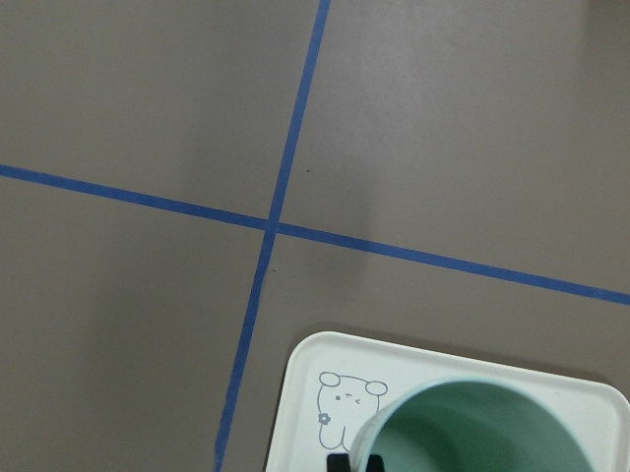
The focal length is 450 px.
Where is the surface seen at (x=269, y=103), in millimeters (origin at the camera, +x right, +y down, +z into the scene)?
(-43, -121, 421)

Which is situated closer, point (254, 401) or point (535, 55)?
point (254, 401)

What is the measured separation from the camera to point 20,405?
1.250ft

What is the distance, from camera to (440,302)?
411mm

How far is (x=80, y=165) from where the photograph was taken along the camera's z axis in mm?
405

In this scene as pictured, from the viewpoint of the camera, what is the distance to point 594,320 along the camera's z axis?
41.8cm

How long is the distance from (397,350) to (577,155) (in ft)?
0.834

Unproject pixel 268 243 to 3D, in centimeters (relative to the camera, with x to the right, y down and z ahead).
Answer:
(-4.2, 0.8, 40.8)

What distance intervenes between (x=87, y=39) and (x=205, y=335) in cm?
29.2

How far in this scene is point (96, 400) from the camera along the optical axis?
38.5 centimetres

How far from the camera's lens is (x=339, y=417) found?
15.43 inches

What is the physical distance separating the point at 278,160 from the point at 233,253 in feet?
0.307

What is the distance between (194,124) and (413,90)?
208mm

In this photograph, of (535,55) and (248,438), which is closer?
(248,438)

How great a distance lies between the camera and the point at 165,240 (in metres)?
0.403

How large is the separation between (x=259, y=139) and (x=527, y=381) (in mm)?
325

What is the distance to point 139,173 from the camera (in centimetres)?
40.7

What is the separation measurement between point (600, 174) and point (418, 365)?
0.253m

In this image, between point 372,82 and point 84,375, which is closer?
point 84,375

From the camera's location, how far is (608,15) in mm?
452

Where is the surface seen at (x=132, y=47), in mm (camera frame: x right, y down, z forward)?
(-169, -173, 419)
